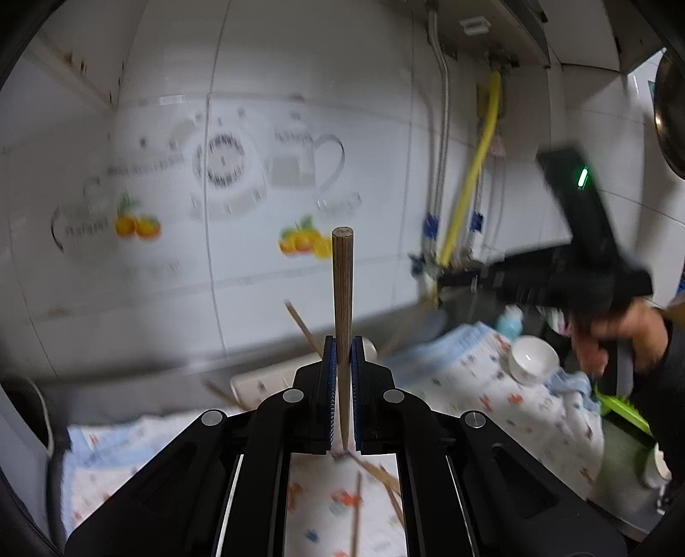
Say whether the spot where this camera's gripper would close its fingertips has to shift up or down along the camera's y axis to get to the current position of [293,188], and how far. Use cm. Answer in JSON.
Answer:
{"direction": "up", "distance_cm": 15.5}

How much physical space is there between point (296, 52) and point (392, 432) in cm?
41.2

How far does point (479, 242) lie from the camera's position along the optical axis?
2.096 ft

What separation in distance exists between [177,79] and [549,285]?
0.41 meters

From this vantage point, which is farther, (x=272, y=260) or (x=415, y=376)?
(x=415, y=376)

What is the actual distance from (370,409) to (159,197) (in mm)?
318

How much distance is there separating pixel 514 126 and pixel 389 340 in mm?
609

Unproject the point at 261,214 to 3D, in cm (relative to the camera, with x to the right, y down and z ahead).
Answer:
(-11.0, -8.3, 33.0)

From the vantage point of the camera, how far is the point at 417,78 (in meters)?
0.37

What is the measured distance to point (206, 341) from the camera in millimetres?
344

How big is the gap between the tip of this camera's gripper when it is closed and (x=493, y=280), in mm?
117

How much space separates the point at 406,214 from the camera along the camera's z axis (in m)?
0.47

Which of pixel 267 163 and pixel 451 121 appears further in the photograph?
pixel 451 121

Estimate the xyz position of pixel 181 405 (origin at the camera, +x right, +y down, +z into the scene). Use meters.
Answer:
(-0.254, 0.199, 0.317)

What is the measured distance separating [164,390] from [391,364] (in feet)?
1.42

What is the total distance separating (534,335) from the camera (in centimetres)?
52.9

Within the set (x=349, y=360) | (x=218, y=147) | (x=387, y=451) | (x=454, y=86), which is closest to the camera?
(x=387, y=451)

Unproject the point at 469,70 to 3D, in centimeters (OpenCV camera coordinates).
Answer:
(28.9, -48.1, 42.0)

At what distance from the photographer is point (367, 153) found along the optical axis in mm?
379

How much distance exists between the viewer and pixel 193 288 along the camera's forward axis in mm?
311

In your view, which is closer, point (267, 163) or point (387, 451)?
point (387, 451)

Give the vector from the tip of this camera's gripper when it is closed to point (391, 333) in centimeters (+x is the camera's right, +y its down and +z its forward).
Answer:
(9.5, 7.8, 39.0)

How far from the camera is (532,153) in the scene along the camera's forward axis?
1.527 feet

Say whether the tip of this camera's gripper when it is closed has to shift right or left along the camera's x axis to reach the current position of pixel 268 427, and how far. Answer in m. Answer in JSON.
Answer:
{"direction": "left", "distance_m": 0.021}

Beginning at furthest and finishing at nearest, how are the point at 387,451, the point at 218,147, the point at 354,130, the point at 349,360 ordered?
the point at 354,130
the point at 218,147
the point at 349,360
the point at 387,451

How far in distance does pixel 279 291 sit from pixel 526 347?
0.55 meters

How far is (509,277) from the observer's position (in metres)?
0.15
